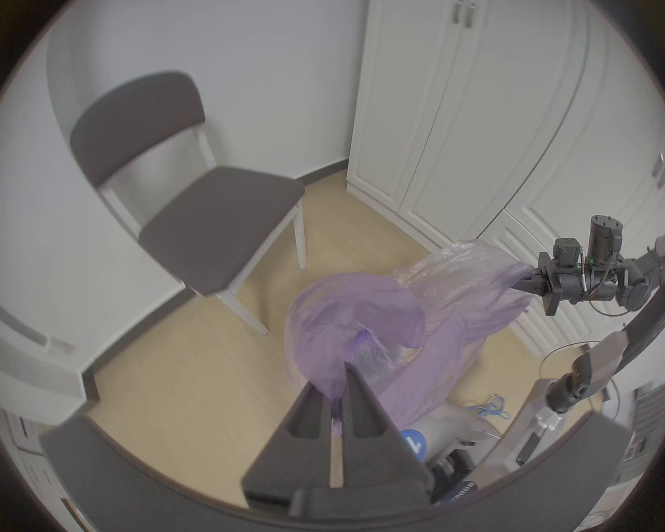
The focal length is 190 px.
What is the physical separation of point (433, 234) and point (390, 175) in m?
0.370

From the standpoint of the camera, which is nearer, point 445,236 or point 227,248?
point 227,248

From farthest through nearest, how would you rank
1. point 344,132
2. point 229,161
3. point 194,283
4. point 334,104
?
point 344,132, point 334,104, point 229,161, point 194,283

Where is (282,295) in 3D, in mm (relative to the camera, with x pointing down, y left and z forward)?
(124, 215, 772)

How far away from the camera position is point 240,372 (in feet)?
1.927

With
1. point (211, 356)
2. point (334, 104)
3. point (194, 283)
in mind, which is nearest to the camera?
point (194, 283)

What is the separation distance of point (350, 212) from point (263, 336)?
80.8cm

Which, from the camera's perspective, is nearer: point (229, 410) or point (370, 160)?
point (229, 410)

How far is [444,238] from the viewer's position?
2.729 ft

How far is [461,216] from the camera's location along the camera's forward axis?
0.702 meters

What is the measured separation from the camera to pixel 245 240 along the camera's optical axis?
369 millimetres

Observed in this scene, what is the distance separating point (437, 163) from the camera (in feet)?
2.127

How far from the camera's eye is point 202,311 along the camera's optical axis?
27.29 inches

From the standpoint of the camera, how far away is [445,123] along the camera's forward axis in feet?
1.716

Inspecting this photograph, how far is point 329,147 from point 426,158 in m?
0.672

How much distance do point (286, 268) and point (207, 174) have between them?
1.649 ft

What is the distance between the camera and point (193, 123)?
38.8 cm

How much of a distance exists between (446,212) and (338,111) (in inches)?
33.40

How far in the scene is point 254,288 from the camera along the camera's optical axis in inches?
30.51

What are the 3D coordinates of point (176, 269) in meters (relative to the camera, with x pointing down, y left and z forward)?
(0.007, 0.328, 0.318)

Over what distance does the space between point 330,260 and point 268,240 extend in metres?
0.458

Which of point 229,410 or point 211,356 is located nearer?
point 229,410

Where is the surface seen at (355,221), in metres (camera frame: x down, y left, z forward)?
(-0.257, -0.130, 1.041)
